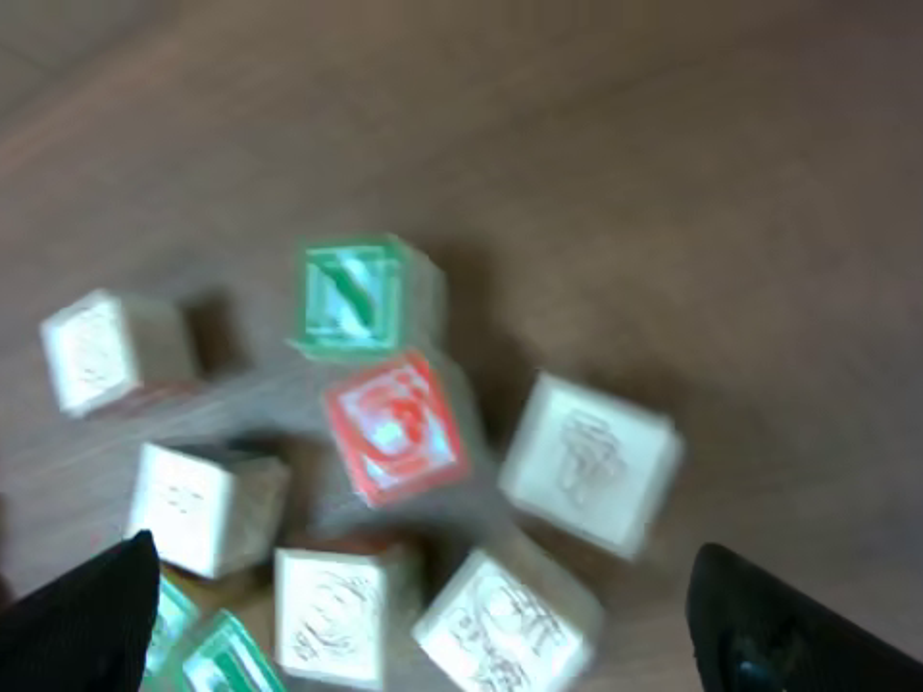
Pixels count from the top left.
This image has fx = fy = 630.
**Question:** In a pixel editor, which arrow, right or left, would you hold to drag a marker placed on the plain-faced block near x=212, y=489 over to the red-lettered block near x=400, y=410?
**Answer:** Right.

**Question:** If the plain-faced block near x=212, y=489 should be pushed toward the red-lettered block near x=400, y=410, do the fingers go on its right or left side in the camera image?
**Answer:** Left.

